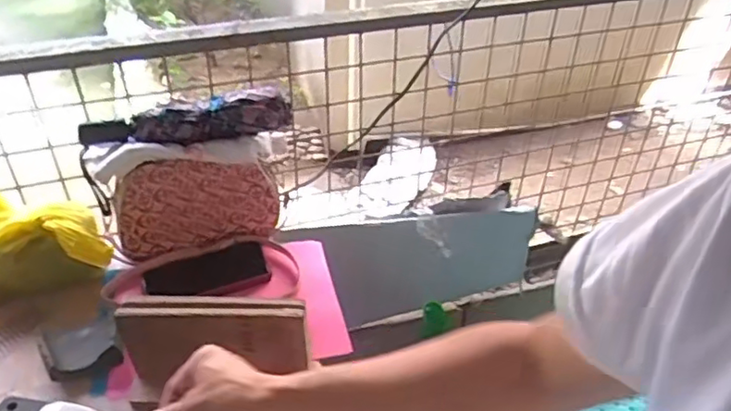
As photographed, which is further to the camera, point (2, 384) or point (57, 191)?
point (57, 191)

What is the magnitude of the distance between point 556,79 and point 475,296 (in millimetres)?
490

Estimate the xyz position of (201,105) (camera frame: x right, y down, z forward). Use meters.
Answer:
(-0.226, -0.138, 0.854)

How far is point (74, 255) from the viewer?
2.646 feet

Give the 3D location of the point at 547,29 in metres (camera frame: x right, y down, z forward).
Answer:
(0.314, -0.304, 1.072)

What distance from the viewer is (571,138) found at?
4.169 feet

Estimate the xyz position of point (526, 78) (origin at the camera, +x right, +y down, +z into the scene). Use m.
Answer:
(0.287, -0.228, 1.111)

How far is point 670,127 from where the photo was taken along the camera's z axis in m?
1.400

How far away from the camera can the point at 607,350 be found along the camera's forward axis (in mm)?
307

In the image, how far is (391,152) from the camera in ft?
3.611

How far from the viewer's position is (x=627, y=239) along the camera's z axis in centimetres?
30.8

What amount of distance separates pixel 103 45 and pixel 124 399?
435 mm

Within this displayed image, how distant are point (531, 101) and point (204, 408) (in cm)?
85.8

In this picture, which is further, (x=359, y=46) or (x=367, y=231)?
(x=367, y=231)

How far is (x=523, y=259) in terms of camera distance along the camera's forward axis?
1.316 meters

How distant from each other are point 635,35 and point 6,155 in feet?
3.527

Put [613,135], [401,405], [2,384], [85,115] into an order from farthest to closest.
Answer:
[613,135]
[85,115]
[2,384]
[401,405]

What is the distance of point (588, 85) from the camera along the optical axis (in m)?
1.191

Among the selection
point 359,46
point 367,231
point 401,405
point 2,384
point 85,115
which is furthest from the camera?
point 367,231

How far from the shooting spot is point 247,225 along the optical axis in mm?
920

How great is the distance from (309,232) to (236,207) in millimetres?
227

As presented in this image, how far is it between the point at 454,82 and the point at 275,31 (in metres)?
0.337

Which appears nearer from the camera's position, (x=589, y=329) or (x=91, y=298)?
(x=589, y=329)
